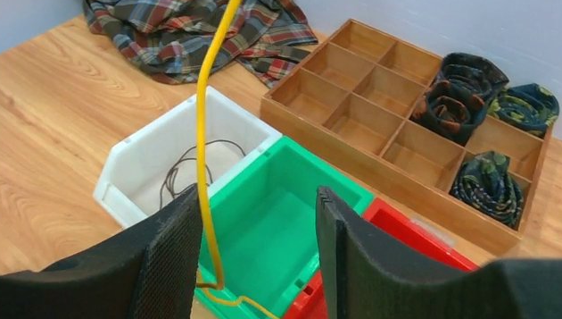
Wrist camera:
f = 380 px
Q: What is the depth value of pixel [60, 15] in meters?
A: 0.691 m.
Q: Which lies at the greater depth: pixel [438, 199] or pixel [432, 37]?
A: Pixel [432, 37].
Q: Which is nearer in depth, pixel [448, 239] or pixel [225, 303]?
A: Pixel [225, 303].
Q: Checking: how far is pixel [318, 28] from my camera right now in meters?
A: 0.709 m.
